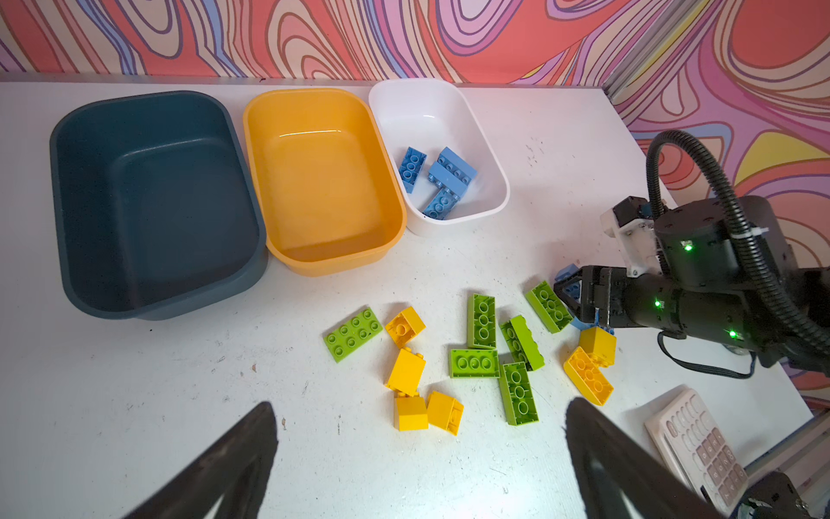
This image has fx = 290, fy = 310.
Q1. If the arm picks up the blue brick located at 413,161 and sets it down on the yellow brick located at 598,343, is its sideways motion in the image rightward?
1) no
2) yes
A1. 2

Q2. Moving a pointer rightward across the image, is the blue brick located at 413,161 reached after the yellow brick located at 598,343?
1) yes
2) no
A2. 2

